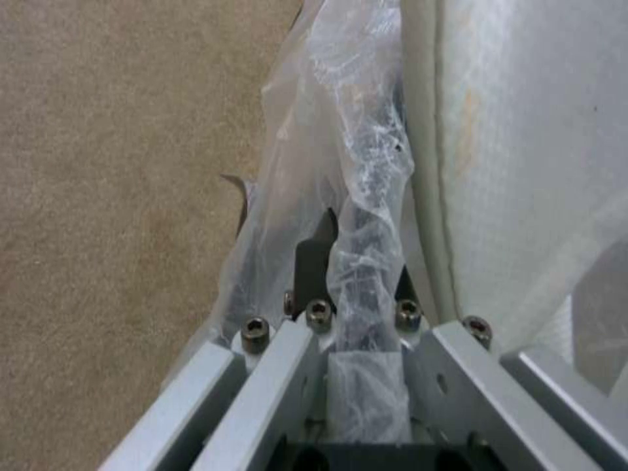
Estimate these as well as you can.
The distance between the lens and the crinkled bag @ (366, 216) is 12 cm.
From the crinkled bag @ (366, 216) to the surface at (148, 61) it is 41 cm.
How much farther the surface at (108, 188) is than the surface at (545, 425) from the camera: 29 cm.
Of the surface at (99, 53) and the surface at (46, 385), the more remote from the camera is the surface at (99, 53).
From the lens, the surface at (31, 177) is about 33 cm away.
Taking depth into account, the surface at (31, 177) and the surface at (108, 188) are 7 cm apart.
